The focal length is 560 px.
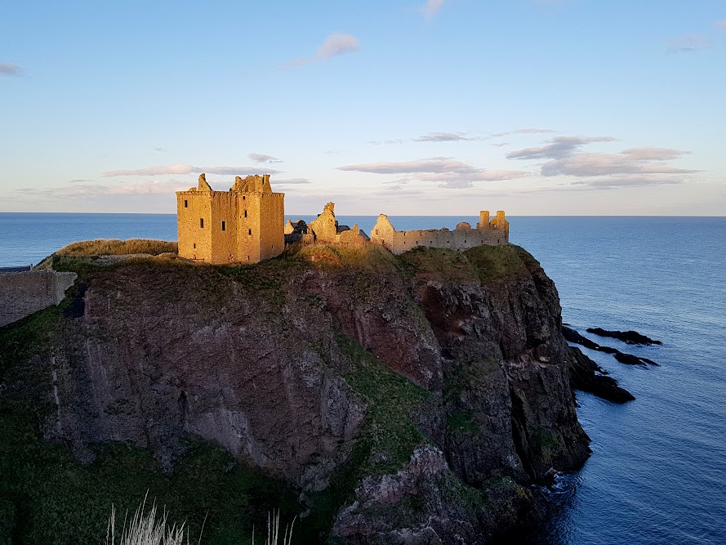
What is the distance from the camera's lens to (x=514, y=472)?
58.8 m

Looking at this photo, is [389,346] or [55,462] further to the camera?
[389,346]

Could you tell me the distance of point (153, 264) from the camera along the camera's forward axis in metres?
52.2

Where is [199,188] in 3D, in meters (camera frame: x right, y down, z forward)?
(-16.46, -8.47, 56.56)

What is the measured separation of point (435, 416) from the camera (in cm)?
5429

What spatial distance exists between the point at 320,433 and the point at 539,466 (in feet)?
88.7

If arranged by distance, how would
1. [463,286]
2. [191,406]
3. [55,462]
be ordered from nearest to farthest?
[55,462]
[191,406]
[463,286]

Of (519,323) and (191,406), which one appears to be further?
(519,323)

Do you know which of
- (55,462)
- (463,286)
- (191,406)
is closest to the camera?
(55,462)

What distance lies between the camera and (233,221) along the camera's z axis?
57582 millimetres

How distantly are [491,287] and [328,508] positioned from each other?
35.3 meters

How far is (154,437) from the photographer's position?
156 ft

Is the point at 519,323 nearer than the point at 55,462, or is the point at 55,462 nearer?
the point at 55,462

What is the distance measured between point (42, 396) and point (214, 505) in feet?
52.9

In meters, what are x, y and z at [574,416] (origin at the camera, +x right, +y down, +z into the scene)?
(26.03, 17.70, 69.85)

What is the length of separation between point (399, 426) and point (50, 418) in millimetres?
28576

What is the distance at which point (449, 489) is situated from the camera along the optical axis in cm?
4883

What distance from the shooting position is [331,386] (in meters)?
51.5

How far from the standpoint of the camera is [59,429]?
143 ft

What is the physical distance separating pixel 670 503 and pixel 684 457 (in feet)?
33.6

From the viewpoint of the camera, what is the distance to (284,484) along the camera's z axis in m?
49.2

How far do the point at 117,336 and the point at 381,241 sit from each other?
3458 centimetres

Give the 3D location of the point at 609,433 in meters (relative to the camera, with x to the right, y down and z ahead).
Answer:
(31.09, 20.29, 71.63)
